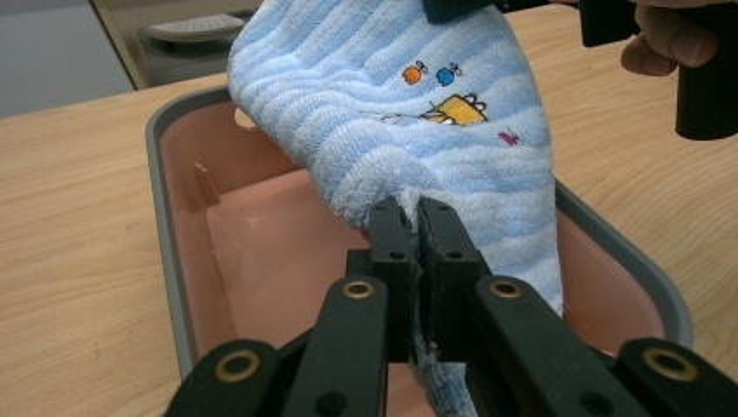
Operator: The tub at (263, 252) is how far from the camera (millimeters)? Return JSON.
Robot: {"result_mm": 272}
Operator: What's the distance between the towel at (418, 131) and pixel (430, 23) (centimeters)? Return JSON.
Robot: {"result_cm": 6.3}
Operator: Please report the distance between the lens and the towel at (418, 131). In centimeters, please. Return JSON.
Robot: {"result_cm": 16.1}
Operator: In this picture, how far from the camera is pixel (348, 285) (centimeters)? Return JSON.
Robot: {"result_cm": 7.2}
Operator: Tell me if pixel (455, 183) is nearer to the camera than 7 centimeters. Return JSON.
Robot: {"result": false}
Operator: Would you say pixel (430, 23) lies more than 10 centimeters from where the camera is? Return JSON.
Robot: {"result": true}
